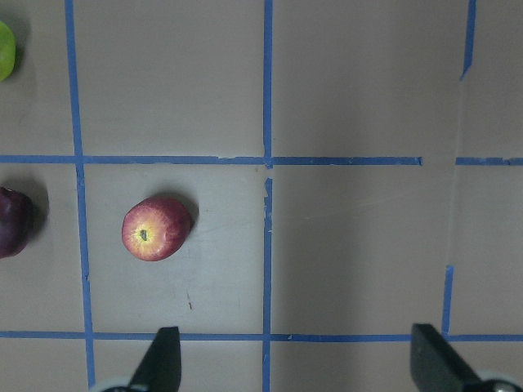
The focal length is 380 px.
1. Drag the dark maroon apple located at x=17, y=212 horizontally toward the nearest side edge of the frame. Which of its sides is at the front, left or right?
Left.
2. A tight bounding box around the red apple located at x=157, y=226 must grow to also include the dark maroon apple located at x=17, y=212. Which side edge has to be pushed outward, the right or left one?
Left.
